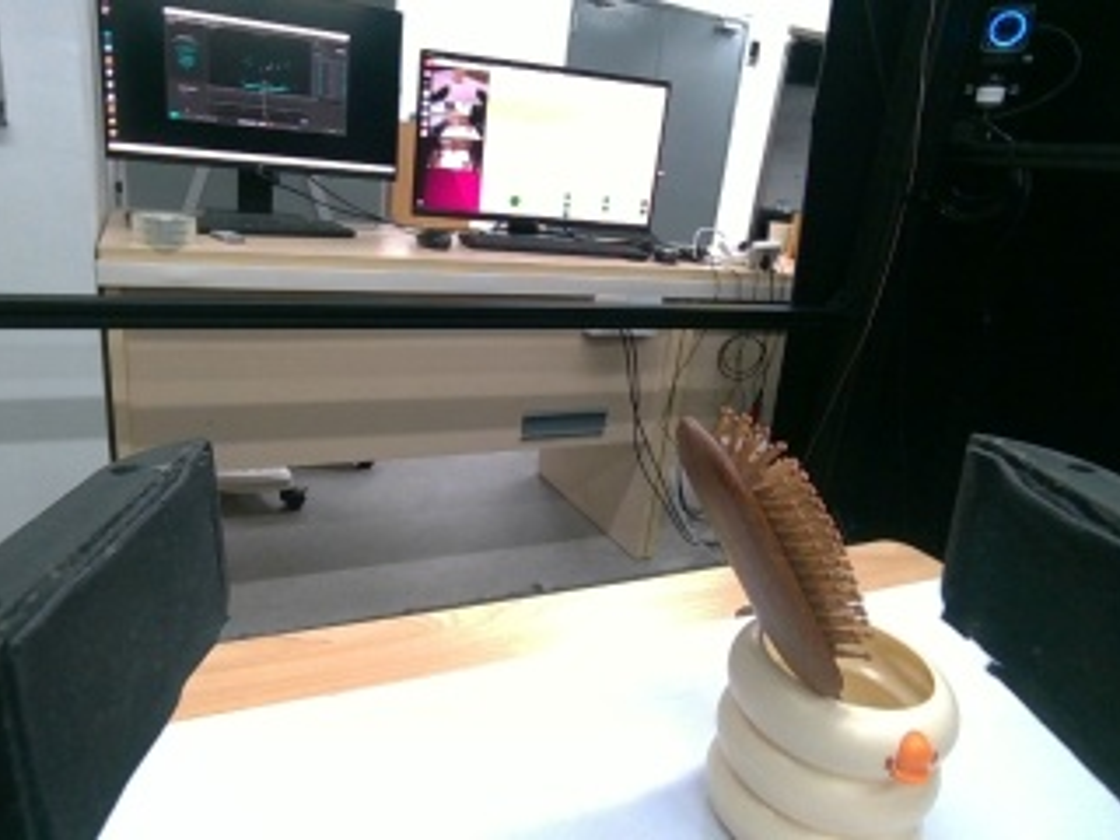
Taking depth into account, what's the distance between the bristled brush at (775, 530) and the keyboard at (316, 232)? Use a full sentence.
A string stretched from the bristled brush at (775, 530) to the keyboard at (316, 232) would measure 56.5 in.
what length is the bristled brush at (775, 530)
Use a full sentence.
The estimated length of the bristled brush at (775, 530) is 4.3 in.
From where this photo was taken, how far away is the bristled brush at (775, 530)? Use a full sentence.
The bristled brush at (775, 530) appears at a camera distance of 11.8 in.
